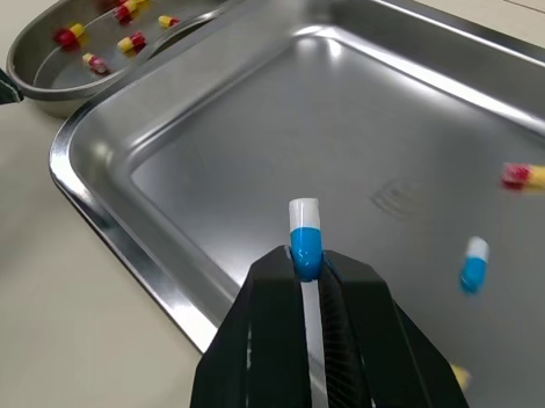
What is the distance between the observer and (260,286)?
7.6 centimetres

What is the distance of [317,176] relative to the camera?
0.222m

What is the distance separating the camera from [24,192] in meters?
0.247

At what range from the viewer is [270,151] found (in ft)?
0.778

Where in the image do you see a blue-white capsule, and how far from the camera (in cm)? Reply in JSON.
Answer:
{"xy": [304, 234], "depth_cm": 10.8}

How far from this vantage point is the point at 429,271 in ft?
0.601

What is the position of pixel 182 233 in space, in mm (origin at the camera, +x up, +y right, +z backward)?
(-14, -42, -213)

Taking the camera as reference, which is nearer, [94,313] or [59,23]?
[94,313]

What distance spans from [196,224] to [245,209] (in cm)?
2.4

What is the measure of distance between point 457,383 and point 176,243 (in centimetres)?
16.2

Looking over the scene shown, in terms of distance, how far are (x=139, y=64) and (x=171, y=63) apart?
19 mm

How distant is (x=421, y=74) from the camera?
0.254 meters

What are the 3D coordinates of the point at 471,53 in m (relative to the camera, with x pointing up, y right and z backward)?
(0.076, 0.102, -0.234)

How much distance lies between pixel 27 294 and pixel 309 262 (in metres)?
0.164

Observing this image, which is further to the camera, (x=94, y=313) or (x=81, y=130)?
(x=81, y=130)

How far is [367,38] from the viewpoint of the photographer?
0.276 metres

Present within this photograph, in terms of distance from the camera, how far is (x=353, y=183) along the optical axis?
0.711 ft

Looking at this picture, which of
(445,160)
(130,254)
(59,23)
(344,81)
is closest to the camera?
(130,254)
